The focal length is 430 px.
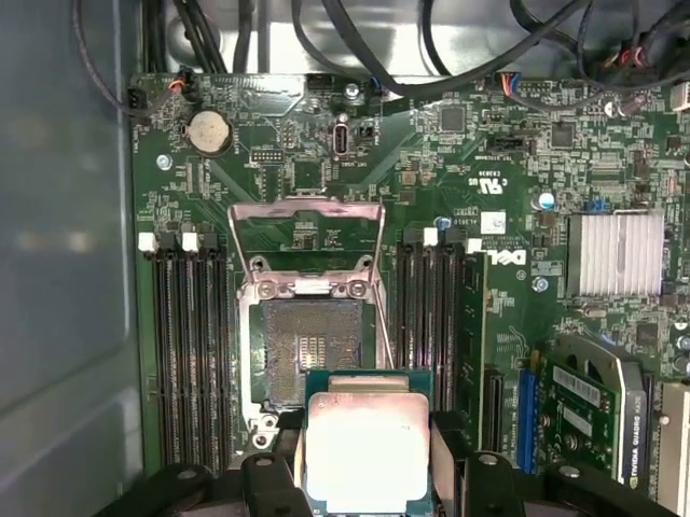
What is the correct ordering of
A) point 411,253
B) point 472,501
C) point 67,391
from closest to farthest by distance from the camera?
point 472,501
point 67,391
point 411,253

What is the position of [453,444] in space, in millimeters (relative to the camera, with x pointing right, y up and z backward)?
(31, -51, -120)

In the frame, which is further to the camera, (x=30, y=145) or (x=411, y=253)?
(x=411, y=253)

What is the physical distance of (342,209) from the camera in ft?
0.72

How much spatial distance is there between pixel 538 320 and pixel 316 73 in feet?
0.58

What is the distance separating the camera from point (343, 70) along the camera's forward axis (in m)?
0.22

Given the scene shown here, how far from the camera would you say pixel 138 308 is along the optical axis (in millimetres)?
222

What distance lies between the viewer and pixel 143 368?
0.736 feet

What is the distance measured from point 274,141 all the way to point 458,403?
16.8cm

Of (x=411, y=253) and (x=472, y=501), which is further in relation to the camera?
(x=411, y=253)

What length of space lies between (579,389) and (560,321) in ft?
0.18

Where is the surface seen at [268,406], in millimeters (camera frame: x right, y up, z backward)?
(-40, -75, -225)

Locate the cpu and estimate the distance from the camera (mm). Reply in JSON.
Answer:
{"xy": [367, 444], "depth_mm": 143}

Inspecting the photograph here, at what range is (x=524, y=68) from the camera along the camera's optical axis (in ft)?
0.76

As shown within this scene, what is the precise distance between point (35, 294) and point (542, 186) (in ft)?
0.77

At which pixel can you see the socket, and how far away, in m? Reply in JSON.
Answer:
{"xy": [314, 350], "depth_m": 0.223}

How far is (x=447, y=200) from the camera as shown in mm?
225

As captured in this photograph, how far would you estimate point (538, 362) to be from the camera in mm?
219

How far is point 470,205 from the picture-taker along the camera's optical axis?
22.5cm
